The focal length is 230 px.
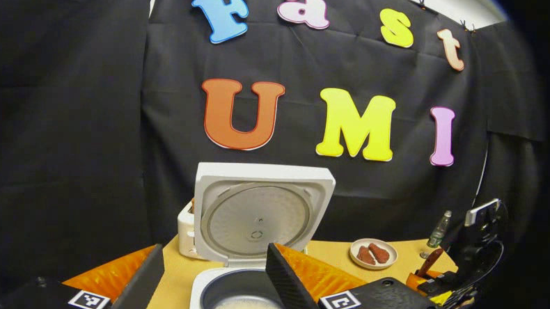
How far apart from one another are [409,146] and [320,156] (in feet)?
1.28

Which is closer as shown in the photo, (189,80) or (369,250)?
(369,250)

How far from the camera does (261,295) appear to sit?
38.4 centimetres

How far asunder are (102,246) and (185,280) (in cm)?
42.0

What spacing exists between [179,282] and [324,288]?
1.603 feet

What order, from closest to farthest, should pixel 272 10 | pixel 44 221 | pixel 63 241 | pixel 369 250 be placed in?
pixel 44 221
pixel 63 241
pixel 369 250
pixel 272 10

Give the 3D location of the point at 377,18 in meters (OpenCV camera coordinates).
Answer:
(0.498, -0.652, 0.724)

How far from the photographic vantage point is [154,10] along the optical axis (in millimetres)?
653

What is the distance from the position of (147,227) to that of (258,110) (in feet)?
2.35

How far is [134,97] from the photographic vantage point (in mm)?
665

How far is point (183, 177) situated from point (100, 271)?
2.543 feet

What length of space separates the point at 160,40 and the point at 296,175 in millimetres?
802

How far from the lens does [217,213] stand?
32.3cm

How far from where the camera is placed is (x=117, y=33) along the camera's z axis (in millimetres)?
517

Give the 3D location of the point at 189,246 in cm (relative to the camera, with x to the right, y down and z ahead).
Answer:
(-22.0, 28.9, 52.2)

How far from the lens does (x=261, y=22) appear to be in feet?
2.44

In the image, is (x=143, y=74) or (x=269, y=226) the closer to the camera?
(x=269, y=226)

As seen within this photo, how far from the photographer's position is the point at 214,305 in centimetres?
32.9

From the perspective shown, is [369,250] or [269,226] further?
[369,250]

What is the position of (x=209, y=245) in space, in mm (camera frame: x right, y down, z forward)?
(-106, 182, 347)

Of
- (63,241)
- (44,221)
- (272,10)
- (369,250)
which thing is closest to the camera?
(44,221)

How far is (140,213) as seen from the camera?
742 mm

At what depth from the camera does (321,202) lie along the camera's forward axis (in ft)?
1.19
